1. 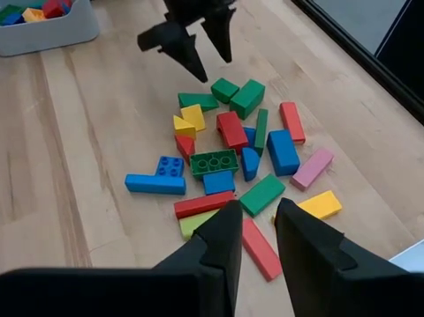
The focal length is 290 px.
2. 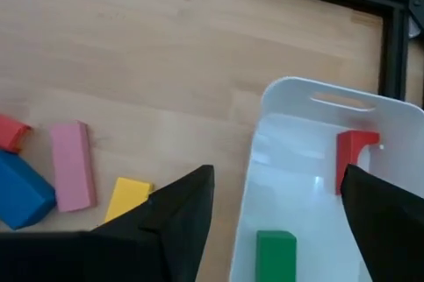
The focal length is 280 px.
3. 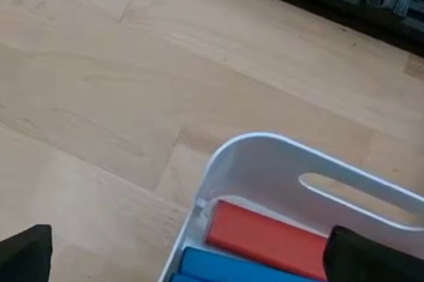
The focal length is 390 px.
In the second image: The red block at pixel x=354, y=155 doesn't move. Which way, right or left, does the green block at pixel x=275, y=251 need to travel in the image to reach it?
right
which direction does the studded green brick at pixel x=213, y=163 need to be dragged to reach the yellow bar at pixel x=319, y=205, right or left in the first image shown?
right
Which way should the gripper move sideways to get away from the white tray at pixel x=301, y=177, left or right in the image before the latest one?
left
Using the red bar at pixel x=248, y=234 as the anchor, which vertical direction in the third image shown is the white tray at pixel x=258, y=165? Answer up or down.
up
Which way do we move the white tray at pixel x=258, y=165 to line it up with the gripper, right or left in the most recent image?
left
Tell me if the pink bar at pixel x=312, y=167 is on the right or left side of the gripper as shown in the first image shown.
right
